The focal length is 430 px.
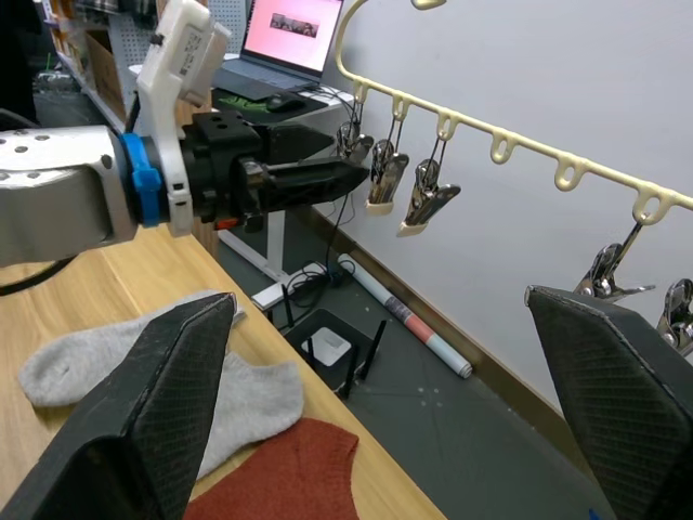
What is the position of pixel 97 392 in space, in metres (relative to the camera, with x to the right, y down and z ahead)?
(-0.039, 0.021, 0.065)

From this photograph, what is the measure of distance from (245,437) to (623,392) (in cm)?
31.9

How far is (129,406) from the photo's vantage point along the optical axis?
0.202ft

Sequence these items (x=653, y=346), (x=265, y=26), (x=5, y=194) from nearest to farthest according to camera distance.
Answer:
1. (x=653, y=346)
2. (x=5, y=194)
3. (x=265, y=26)

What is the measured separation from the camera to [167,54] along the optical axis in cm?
20.7

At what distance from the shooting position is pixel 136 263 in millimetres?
486

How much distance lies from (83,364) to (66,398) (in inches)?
1.20

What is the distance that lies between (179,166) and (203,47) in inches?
2.45

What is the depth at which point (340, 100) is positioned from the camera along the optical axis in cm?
114.6

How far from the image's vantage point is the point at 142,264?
48.6 cm

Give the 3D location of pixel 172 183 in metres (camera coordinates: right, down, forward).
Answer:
(-0.093, -0.039, 0.224)

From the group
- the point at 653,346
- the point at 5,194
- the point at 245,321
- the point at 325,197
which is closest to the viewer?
the point at 653,346

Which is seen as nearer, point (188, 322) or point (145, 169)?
point (188, 322)

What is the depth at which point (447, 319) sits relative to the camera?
1.30 meters

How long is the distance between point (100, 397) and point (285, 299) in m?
1.18

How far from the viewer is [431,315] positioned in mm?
1330

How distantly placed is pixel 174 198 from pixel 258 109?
883 millimetres

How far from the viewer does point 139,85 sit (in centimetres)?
21.5

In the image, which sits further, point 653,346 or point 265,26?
point 265,26

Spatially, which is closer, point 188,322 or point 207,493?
point 188,322

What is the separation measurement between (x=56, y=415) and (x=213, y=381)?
33.3cm

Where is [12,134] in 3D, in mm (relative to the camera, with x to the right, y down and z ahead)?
(-160, -59, 199)

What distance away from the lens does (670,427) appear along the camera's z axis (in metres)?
0.06
